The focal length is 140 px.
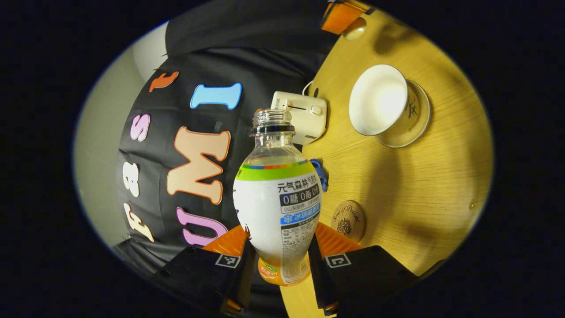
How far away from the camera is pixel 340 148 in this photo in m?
0.311

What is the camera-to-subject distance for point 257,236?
0.279ft

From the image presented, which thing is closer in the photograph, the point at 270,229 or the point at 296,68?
the point at 270,229

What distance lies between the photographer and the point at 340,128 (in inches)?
12.90

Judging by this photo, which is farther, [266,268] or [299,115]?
[299,115]

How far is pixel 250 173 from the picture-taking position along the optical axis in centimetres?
8.6

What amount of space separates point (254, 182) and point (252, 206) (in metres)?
0.017

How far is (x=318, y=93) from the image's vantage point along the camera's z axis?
1.755 feet

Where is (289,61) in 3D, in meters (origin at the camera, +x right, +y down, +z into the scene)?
(0.037, -0.703, 0.670)

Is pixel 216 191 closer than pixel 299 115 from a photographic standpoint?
No

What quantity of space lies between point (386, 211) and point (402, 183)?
46mm

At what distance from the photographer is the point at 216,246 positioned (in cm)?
7.8

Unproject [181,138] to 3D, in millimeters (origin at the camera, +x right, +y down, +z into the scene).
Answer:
(-523, -132, 581)

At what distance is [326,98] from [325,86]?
8.7 centimetres

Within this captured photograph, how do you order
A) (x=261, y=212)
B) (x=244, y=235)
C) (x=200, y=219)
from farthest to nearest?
(x=200, y=219) → (x=244, y=235) → (x=261, y=212)

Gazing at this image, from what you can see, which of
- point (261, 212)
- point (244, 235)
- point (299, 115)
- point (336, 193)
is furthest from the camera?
point (299, 115)

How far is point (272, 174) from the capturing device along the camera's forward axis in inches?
3.28

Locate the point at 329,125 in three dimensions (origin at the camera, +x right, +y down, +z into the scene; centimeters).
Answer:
(13.6, -12.1, 39.2)

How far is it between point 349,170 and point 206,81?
0.870 metres

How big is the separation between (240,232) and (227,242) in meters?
0.019

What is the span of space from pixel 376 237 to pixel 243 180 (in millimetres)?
190

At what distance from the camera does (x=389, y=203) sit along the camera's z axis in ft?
0.446

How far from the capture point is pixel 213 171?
609mm
